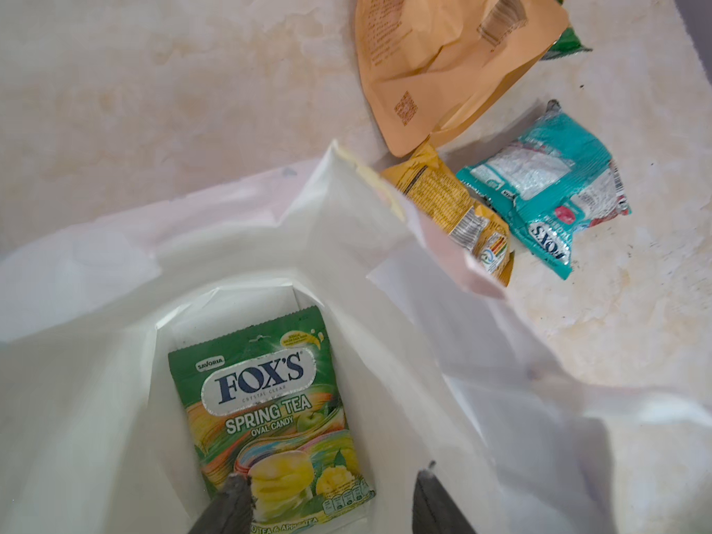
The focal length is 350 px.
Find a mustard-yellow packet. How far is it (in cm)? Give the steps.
Location: (424, 178)
Opposite edges: (407, 160), (513, 256)
Size in the image = √((513 - 407)² + (256 - 160)²) = 143 px
Real size ≈ 12.4 cm
Depth = focal length × real size / size in the image = 350 × 12.4 / 143 = 30.3 cm
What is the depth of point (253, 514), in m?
0.265
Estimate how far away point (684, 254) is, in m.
0.374
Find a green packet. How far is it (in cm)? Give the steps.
Location: (254, 380)
Opposite edges: (197, 454), (343, 409)
Size in the image = √((343 - 197)² + (454 - 409)²) = 153 px
Real size ≈ 12.0 cm
Depth = focal length × real size / size in the image = 350 × 12.0 / 153 = 27.5 cm
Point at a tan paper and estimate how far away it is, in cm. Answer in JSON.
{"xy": [442, 53], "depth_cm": 30.4}
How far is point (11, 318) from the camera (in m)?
0.065
